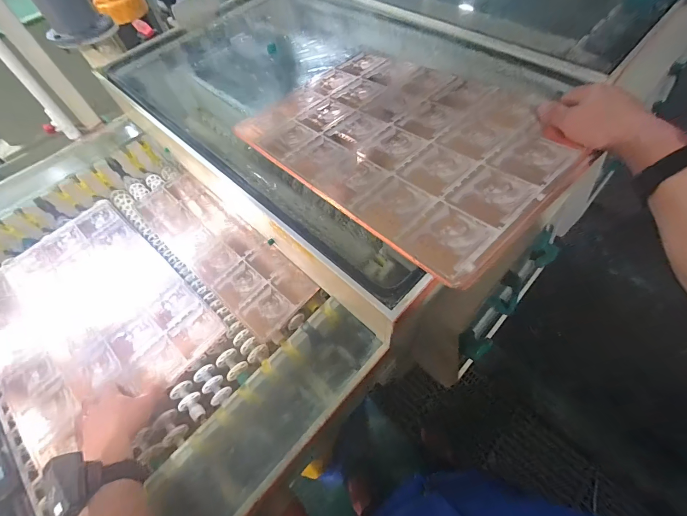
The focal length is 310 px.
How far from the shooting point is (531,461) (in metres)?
1.151

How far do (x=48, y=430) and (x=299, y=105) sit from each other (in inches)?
28.23

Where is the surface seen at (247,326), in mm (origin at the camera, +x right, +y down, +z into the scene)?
(-180, 128, 580)

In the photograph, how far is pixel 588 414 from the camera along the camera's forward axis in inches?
44.25

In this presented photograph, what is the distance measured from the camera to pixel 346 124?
1.745ft

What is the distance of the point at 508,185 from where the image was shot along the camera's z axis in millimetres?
387

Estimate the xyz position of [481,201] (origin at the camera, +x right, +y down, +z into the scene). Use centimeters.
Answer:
(17.0, -7.0, 38.4)

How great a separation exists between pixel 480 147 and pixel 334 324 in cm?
36.2

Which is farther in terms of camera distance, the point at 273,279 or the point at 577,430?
the point at 577,430

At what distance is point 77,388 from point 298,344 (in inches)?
15.76

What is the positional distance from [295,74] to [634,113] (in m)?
0.621

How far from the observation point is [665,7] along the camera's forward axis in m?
0.652

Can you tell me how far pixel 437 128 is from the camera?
47.7cm

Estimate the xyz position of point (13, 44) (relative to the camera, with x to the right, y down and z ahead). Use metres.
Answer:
(-0.686, -0.443, 0.646)

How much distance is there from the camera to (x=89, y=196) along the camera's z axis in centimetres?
77.7

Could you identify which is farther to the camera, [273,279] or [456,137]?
[273,279]

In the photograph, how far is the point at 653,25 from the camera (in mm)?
660

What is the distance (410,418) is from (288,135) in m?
1.161

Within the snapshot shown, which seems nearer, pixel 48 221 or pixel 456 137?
pixel 456 137

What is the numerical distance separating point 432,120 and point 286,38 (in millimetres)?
513

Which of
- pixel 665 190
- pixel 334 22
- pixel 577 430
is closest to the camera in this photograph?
pixel 665 190

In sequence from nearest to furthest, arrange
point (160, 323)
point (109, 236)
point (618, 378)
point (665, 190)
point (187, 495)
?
point (665, 190) < point (187, 495) < point (160, 323) < point (109, 236) < point (618, 378)

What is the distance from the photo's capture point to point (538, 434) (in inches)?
46.34
